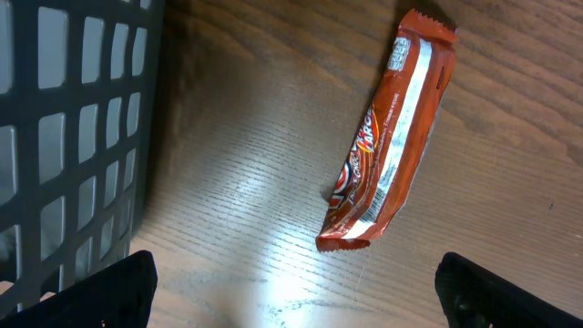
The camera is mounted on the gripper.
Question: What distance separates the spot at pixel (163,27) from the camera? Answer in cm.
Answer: Approximately 21.0cm

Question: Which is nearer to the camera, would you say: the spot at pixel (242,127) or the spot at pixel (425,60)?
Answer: The spot at pixel (425,60)

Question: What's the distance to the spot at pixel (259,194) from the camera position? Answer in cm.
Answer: Approximately 24.6cm

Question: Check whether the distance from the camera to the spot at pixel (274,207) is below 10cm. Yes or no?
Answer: No

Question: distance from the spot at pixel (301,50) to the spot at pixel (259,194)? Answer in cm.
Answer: Approximately 11.7cm

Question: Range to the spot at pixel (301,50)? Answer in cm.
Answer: Approximately 20.9cm

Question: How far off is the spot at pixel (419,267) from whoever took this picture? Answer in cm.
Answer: Approximately 25.8cm

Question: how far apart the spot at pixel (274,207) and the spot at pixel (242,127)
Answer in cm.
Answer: Approximately 7.2cm

